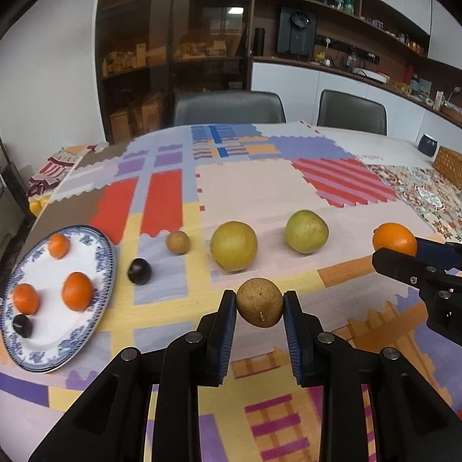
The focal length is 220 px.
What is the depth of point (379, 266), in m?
0.140
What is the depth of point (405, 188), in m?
0.418
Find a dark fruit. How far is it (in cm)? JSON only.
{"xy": [139, 270], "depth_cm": 19.6}
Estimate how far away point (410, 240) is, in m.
0.135
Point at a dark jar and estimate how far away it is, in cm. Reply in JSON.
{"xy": [428, 144], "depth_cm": 67.4}
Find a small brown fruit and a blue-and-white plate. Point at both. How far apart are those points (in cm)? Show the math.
Small brown fruit: pixel (259, 301), depth ≈ 10.7 cm
Blue-and-white plate: pixel (100, 248), depth ≈ 21.9 cm
Gap across the image ≈ 19.9 cm
Depth gap = 21.9 - 10.7 = 11.2 cm
Distance = √(gap across the image² + depth gap²) = √(19.9² + 11.2²) = 22.8 cm
